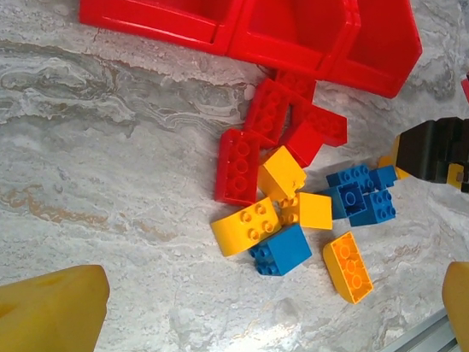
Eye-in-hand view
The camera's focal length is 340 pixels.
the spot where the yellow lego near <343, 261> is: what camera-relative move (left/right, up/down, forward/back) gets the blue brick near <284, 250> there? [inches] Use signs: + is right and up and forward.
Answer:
2.4, -0.9, 1.9
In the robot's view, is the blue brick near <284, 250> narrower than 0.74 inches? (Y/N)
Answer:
N
